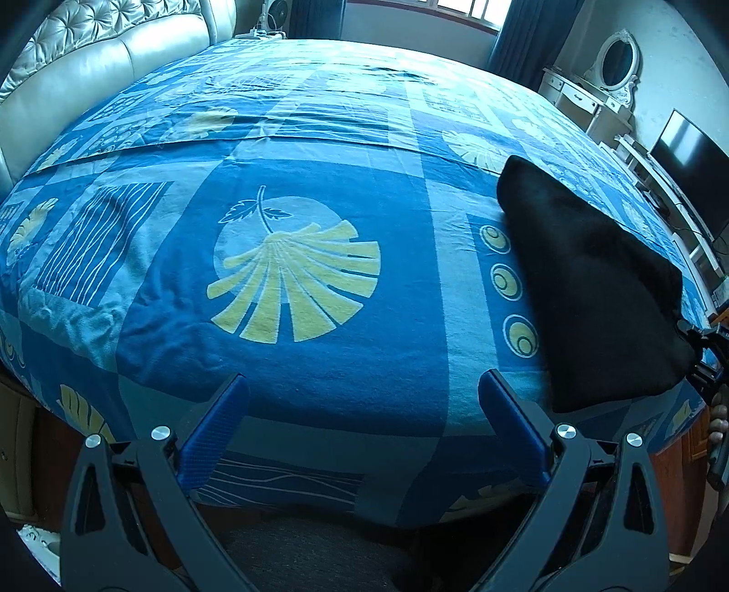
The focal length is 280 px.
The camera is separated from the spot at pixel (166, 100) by 40 cm.
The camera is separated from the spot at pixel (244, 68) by 54 cm.
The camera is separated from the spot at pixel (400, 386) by 16 cm.
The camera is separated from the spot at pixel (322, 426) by 14 cm.
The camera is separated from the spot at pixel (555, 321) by 17 cm.
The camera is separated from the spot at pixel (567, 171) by 41 cm.
